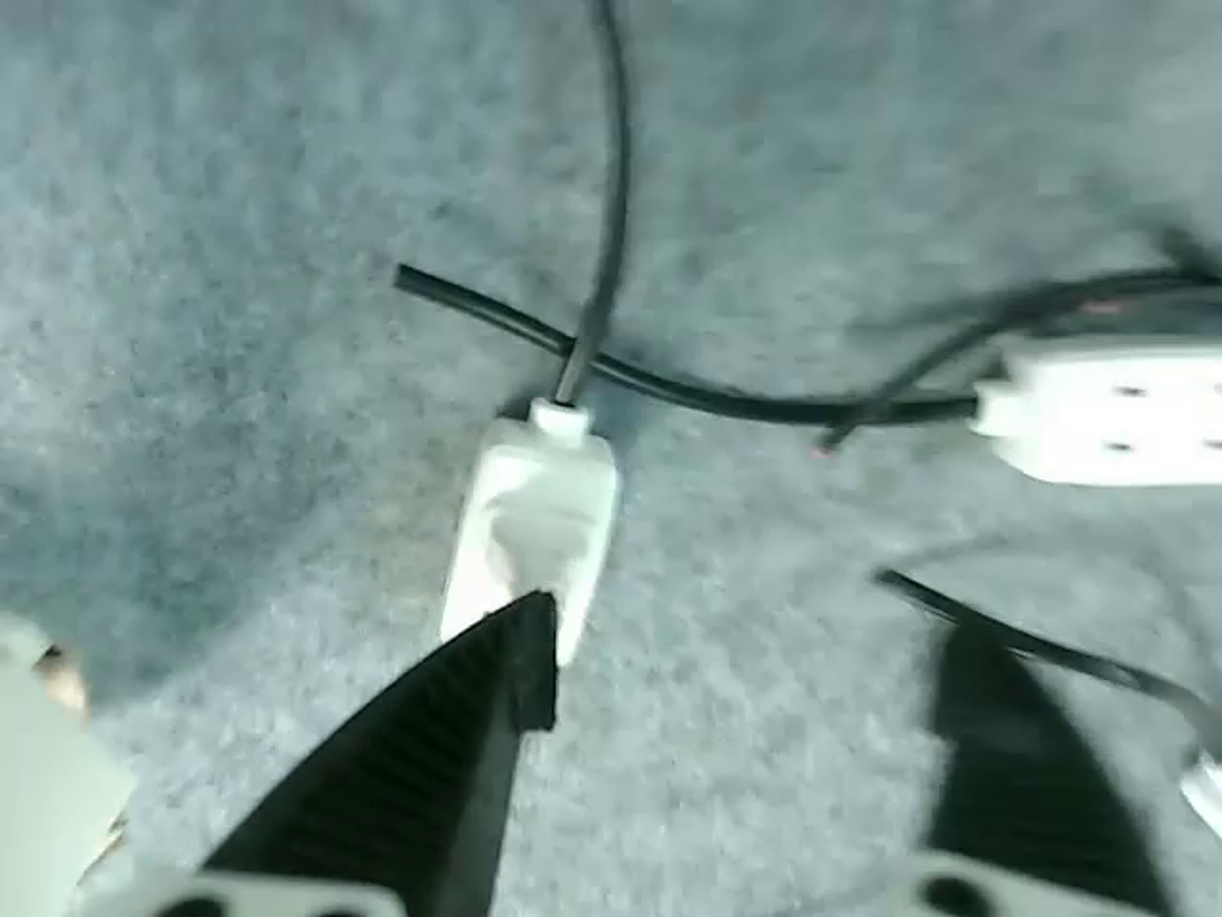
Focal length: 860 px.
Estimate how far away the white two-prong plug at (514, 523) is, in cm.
17.3
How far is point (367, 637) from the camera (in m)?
0.202
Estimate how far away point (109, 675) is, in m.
0.197
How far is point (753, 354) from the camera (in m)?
0.182
